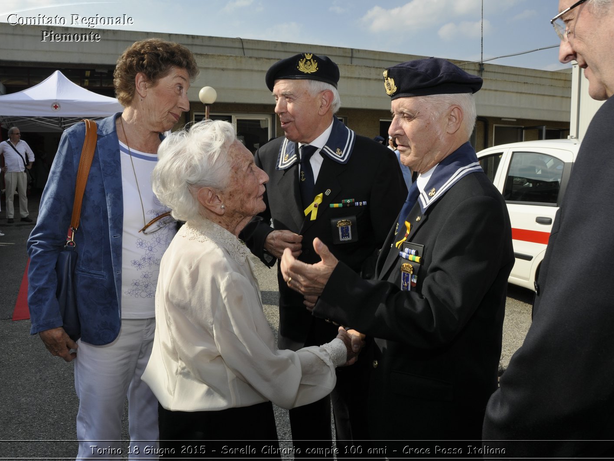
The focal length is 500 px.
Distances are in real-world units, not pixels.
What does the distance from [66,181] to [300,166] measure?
1167 mm

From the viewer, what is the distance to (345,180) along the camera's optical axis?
263cm

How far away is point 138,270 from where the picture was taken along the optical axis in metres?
2.30

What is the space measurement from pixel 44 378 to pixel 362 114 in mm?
16022

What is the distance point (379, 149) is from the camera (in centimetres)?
274

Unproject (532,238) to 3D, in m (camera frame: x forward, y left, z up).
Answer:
(5.63, -2.54, -0.09)

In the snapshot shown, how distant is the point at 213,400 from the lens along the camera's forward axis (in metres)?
1.63

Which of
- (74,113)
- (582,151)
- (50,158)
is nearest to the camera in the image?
(582,151)

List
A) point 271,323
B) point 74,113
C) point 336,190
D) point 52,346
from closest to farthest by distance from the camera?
point 52,346 → point 336,190 → point 271,323 → point 74,113

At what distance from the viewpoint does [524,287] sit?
683 cm

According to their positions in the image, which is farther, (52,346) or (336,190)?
(336,190)

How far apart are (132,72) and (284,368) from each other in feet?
5.41

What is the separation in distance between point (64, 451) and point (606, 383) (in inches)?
124

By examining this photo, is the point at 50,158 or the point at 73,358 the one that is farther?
the point at 50,158

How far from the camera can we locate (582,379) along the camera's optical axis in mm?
972

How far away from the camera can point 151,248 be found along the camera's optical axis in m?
2.34

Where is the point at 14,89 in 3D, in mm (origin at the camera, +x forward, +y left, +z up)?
(19150, 11399, 5506)

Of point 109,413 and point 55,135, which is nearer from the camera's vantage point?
point 109,413

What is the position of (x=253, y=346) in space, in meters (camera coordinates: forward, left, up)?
(1.59, 0.17, -0.37)

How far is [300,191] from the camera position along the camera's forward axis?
2683 millimetres

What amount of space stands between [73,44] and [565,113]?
19.2 m

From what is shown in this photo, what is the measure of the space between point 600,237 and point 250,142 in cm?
1661

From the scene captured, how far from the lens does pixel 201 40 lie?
2002cm
